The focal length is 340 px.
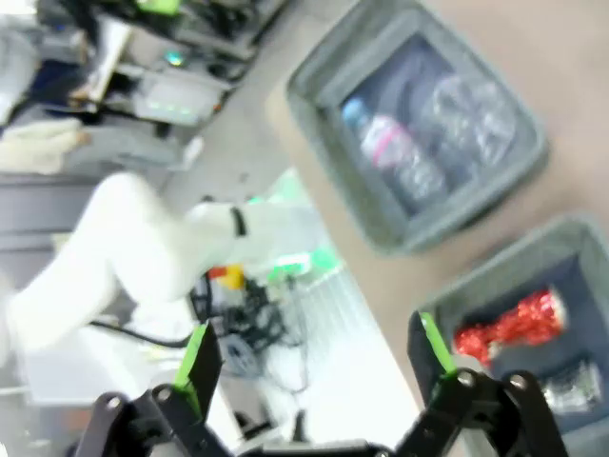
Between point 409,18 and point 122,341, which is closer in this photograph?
point 409,18

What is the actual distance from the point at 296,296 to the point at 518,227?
51.0 cm

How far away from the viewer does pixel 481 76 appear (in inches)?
13.15

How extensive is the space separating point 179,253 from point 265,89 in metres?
1.751

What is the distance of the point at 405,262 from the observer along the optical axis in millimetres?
434

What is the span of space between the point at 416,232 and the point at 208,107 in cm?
229.8

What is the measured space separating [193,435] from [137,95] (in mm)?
2577

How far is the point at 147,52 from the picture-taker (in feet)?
6.527

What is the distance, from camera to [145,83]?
6.834 ft

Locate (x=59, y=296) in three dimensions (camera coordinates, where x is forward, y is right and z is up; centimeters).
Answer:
(41.5, -35.7, -8.7)

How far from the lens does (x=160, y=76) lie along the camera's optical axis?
1933 millimetres

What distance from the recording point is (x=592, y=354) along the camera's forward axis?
0.861ft

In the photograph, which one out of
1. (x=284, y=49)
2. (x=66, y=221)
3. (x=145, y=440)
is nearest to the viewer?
(x=145, y=440)

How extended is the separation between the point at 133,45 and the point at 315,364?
2263mm

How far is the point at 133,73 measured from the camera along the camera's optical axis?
1.766 meters

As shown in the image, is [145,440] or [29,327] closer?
[145,440]

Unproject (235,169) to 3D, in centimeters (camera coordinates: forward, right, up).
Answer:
(215.4, -42.9, 42.7)

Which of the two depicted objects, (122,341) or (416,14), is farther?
(122,341)

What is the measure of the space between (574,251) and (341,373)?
1.732 feet

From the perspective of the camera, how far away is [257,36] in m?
1.979

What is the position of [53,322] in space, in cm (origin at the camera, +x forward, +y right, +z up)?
(41.6, -37.5, -12.8)

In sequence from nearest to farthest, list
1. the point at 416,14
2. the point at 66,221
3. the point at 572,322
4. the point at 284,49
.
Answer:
the point at 572,322
the point at 416,14
the point at 284,49
the point at 66,221

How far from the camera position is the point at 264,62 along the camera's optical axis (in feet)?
6.434
